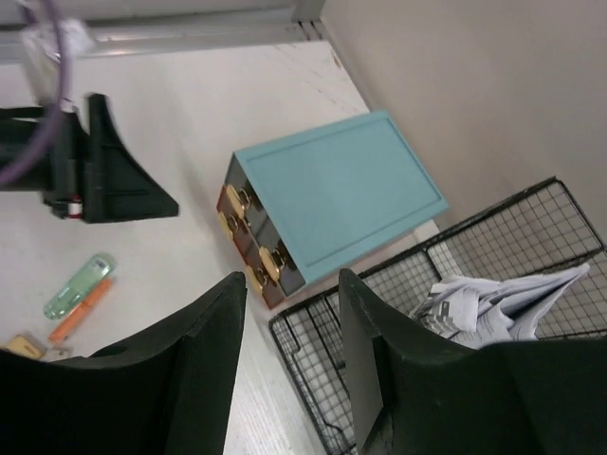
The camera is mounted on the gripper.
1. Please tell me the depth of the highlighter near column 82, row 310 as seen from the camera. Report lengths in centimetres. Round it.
41 centimetres.
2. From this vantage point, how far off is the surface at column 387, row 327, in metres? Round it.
0.09 metres.
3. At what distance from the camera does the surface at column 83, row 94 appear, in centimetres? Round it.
53 centimetres.
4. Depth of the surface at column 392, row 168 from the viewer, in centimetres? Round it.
47 centimetres.
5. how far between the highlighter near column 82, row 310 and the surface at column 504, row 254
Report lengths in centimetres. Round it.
56 centimetres.
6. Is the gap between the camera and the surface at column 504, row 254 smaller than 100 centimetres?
Yes.
